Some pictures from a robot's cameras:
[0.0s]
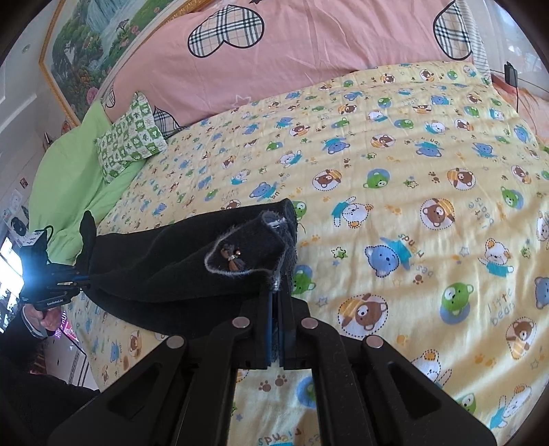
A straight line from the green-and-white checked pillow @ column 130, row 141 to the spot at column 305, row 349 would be 30.8 inches long.
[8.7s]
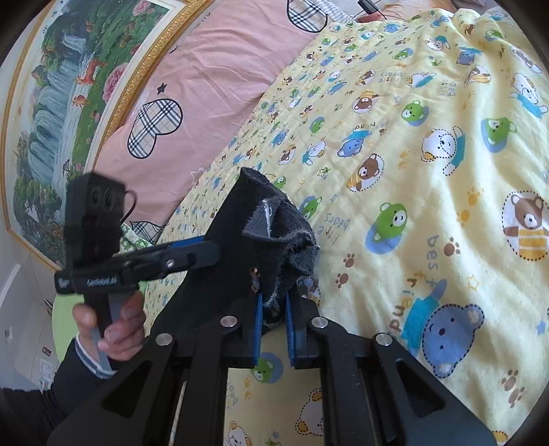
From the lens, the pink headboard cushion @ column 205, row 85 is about 18.9 inches away.
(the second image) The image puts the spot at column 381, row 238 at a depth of 3.6 inches.
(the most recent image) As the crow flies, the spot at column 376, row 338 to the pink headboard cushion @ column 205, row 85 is 25.3 inches.
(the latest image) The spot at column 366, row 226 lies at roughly 4.1 inches from the camera.
